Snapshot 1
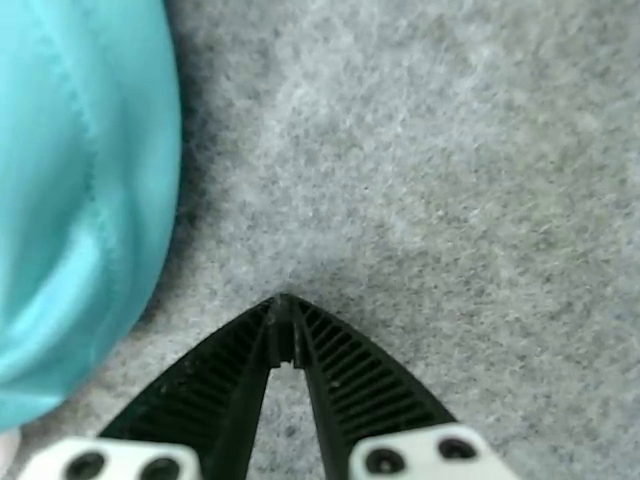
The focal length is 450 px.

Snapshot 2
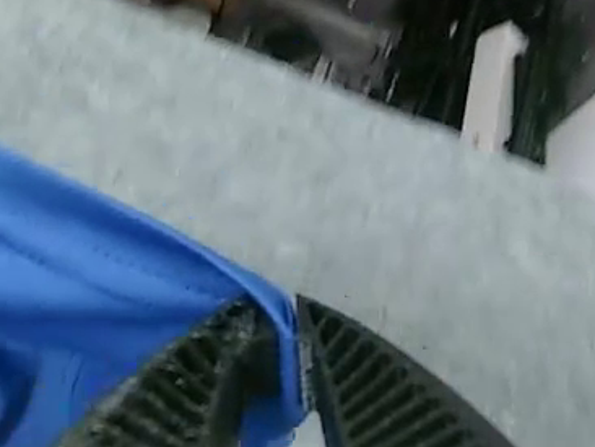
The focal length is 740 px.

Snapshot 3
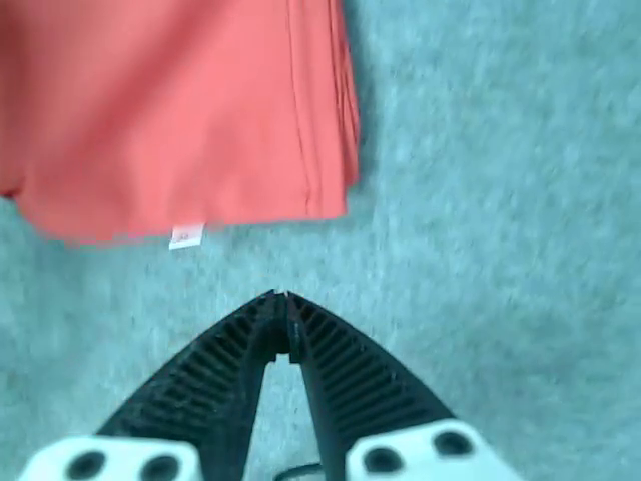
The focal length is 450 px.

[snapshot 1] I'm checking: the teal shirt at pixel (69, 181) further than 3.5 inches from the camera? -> No
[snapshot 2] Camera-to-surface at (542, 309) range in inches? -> 15.0
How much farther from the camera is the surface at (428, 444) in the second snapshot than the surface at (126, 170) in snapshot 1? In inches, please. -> 0.8
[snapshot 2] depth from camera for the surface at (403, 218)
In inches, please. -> 15.2
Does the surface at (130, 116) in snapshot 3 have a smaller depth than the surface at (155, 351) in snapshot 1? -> No
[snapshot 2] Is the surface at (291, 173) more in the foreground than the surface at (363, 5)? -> Yes
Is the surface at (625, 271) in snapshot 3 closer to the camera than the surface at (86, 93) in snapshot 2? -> Yes
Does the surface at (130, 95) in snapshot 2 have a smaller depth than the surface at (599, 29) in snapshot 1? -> No
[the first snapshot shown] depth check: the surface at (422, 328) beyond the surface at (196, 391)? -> Yes
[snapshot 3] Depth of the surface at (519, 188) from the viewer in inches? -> 8.9
